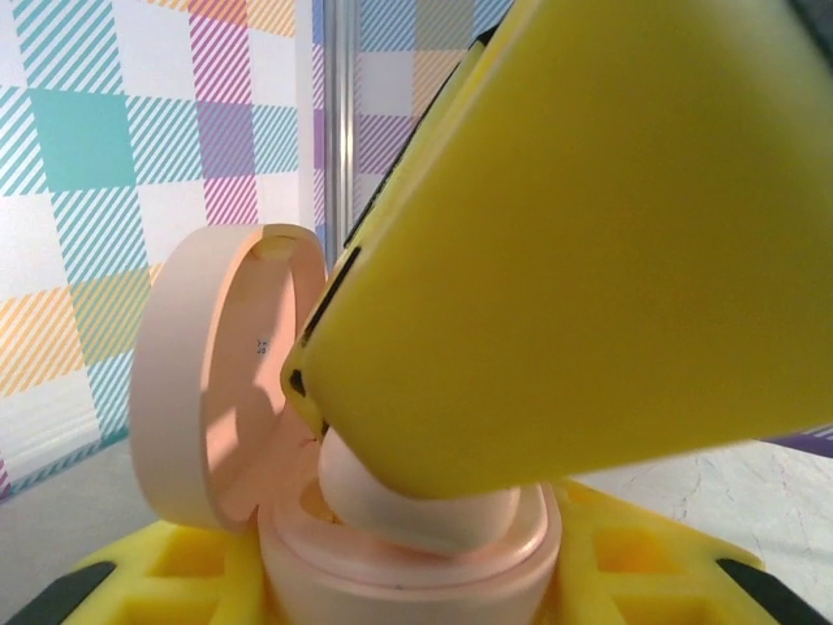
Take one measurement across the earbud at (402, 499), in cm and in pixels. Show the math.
Physical size ≈ 2.3 cm
Edge pixels: (319, 472), (504, 532)
Size in the image = √((504 − 319)² + (532 − 472)²) = 194 px
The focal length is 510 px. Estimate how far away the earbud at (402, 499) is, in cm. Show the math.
Distance = focal length × physical size / size in the image = 510 × 2.3 / 194 = 6.0 cm
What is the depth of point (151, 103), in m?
0.535
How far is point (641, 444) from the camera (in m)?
0.033
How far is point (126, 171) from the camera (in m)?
0.524
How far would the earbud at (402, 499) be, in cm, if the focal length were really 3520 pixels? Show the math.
Distance = focal length × physical size / size in the image = 3520 × 2.3 / 194 = 41.7 cm
